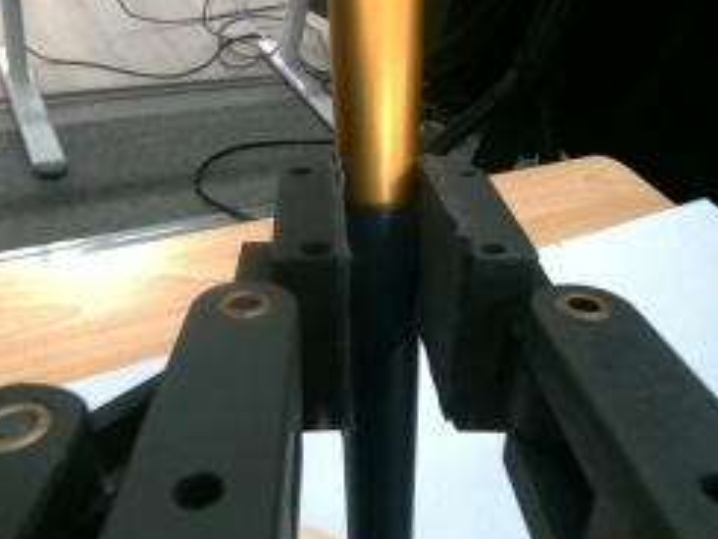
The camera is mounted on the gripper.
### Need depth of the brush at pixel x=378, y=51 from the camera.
About 9.8cm

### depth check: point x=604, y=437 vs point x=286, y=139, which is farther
Point x=286, y=139

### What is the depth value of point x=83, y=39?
About 182.8cm

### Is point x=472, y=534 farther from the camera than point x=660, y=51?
No

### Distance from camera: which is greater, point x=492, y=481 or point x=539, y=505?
Point x=492, y=481

